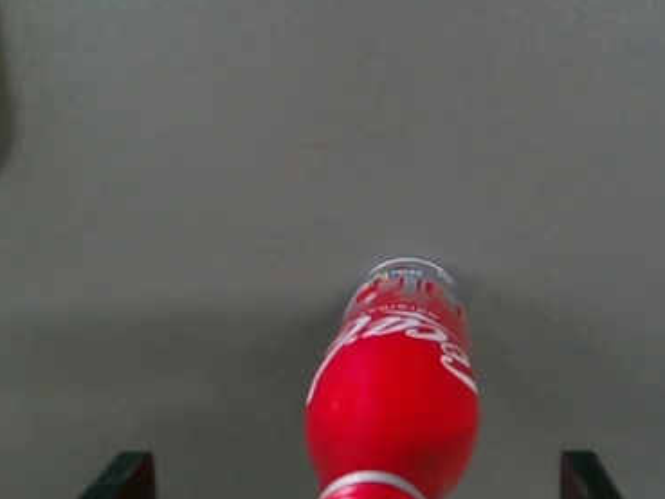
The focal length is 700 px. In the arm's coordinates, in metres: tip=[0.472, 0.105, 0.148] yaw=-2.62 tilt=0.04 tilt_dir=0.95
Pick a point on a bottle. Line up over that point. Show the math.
Bottle: pixel (391, 400)
Going straight down, the gripper lands at: (350, 464)
Error right in the picture ≈ 0.009 m
Error up in the picture ≈ 0.008 m
Picture right, in the arm's axes = (cos(yaw), sin(yaw)) = (cos(-2.62), sin(-2.62)) = (-0.867, -0.498)
Picture up, in the arm's axes = (-sin(yaw), cos(yaw)) = (0.498, -0.867)
Move = error right · picture right + error up · picture up = 0.009 · (-0.867, -0.498) + 0.008 · (0.498, -0.867) = (-0.004, -0.011) m
Goal = tip + move = (0.472, 0.105) + (-0.004, -0.011) = (0.468, 0.094) m
Distance to move = √((-0.004)² + (-0.011)²) = 0.012 m
Already lined up (within 0.02 m)? 0.012 < 0.02, so yes
